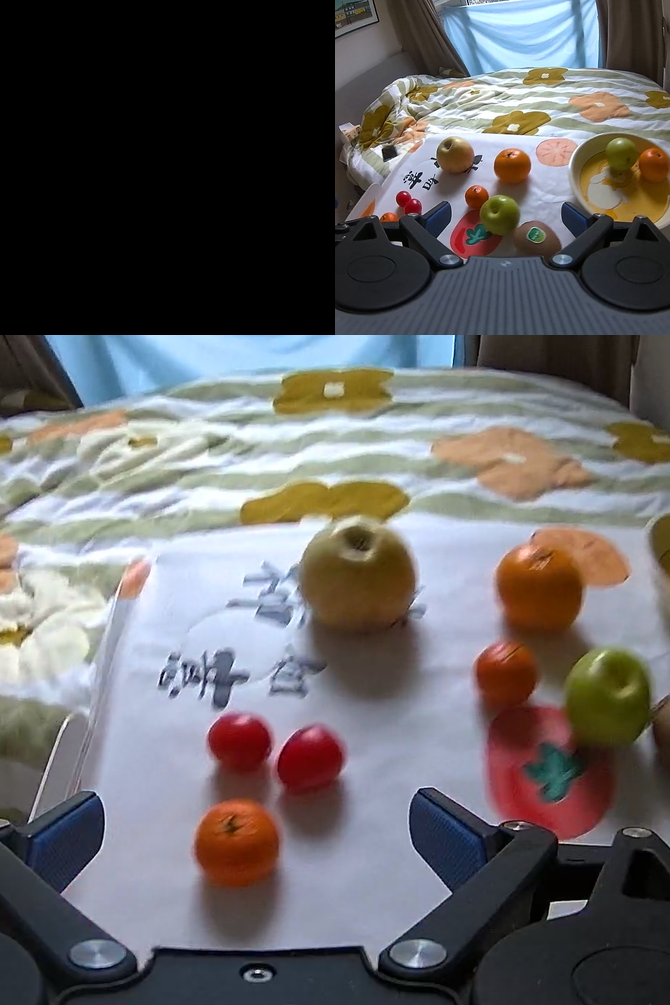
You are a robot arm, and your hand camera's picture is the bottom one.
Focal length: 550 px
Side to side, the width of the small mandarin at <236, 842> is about 3.8 cm.
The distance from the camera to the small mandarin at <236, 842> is 22.2 cm.
